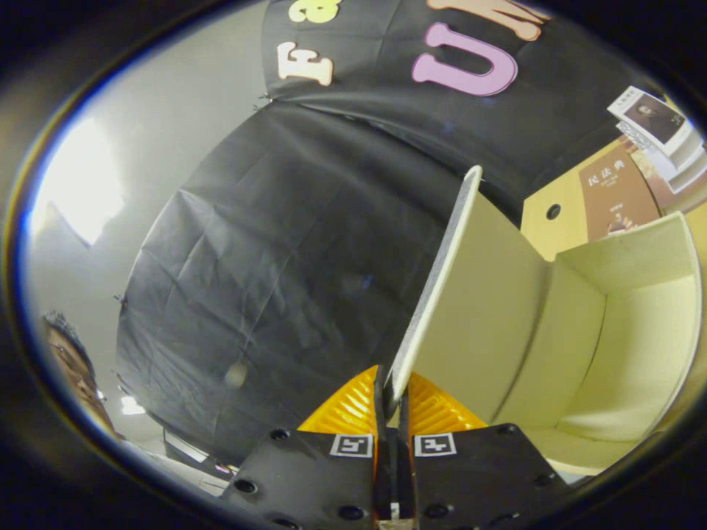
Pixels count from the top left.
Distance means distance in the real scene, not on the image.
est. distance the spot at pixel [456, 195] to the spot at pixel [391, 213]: 0.258 m.
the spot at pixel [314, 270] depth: 0.787 m.
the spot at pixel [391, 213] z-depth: 0.831 m.
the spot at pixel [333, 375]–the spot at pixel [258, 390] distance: 0.291 m.
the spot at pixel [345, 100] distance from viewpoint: 0.802 m.
